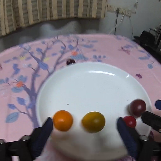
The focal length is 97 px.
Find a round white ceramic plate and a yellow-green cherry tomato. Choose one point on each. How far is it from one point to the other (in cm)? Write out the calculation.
Round white ceramic plate: pixel (94, 87), depth ≈ 24.8 cm
Yellow-green cherry tomato: pixel (93, 121), depth ≈ 15.4 cm
Offset in the image plane ≈ 6.2 cm
Depth offset = 24.8 − 15.4 = 9.4 cm
Total distance = √(offset in the image plane² + depth offset²) = √(6.2² + 9.4²) = 11.3 cm
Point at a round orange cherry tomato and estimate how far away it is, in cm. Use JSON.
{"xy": [63, 120], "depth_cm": 14.9}
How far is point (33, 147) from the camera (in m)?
0.062
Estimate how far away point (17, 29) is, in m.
0.580
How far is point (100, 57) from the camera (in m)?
0.354
